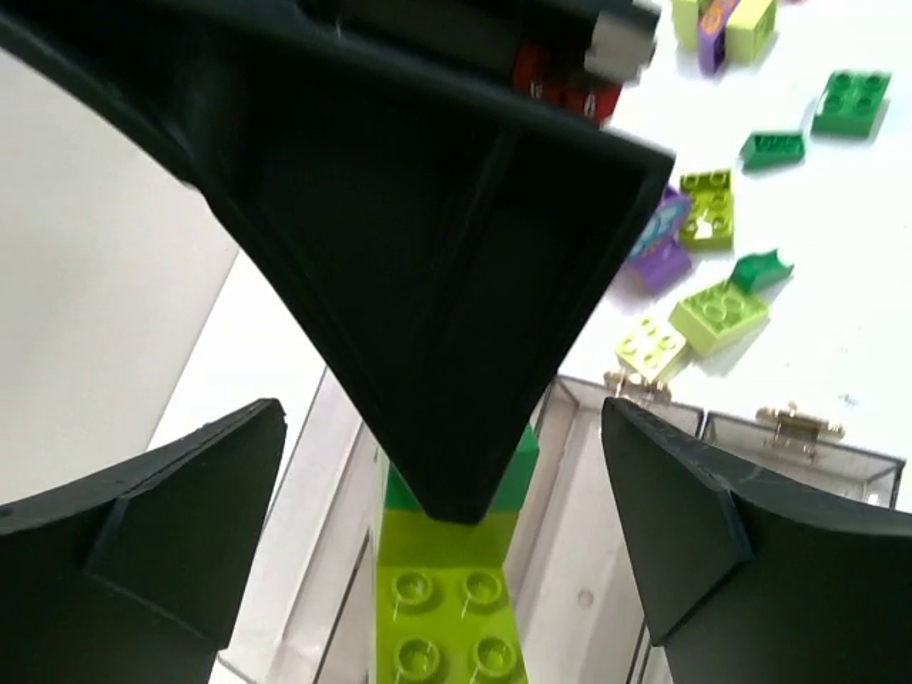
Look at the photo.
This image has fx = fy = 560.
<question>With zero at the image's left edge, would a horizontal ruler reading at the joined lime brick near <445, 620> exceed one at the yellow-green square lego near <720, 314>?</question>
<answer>no</answer>
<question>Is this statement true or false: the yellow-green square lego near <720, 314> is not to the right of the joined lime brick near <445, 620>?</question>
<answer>false</answer>
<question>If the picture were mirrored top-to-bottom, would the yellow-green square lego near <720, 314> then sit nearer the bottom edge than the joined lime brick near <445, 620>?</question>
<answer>yes</answer>
